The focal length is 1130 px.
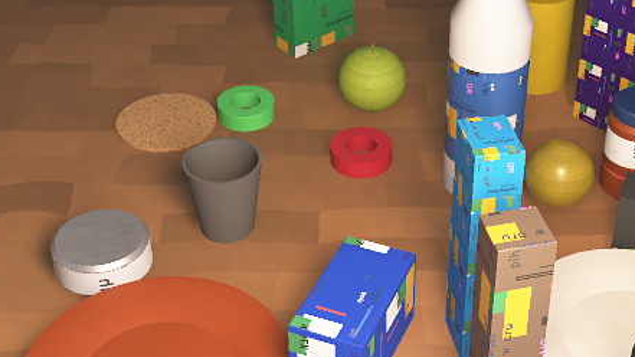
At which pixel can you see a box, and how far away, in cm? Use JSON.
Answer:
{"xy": [352, 323], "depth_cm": 87.5}

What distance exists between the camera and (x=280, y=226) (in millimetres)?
1082

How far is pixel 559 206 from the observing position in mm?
1070

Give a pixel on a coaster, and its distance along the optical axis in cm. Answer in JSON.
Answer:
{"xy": [166, 123], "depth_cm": 121.7}

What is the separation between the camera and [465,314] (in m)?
0.903

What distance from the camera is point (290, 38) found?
4.309 ft

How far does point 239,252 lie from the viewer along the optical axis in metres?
1.054

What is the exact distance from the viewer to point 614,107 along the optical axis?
3.453ft

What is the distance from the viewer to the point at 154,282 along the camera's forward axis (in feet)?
3.298

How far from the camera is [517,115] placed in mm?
1051
